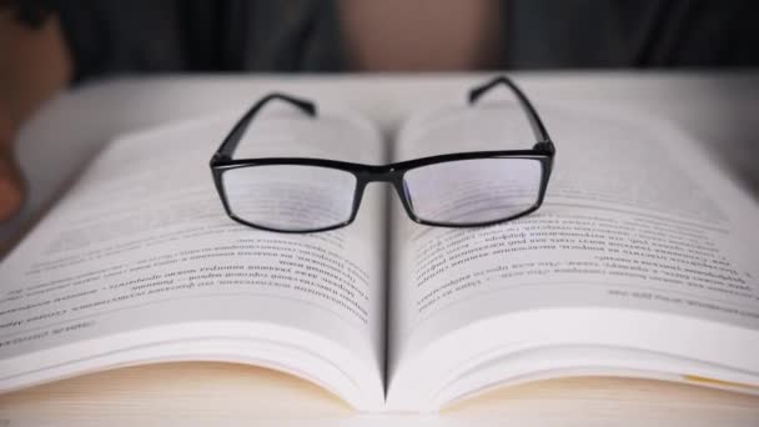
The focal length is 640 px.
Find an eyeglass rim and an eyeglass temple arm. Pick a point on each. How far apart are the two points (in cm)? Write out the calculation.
Eyeglass rim: at (385, 170), depth ≈ 25.9 cm
Eyeglass temple arm: at (250, 116), depth ≈ 30.0 cm
Difference in the image plane ≈ 6.9 cm
Depth difference = 30.0 - 25.9 = 4.1 cm
Distance = √(difference in the image plane² + depth difference²) = √(6.9² + 4.1²) = 8.0 cm
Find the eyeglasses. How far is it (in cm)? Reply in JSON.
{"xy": [411, 181], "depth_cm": 26.9}
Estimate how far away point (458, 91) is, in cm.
36.9
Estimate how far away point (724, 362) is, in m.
0.208
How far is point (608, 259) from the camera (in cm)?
22.2
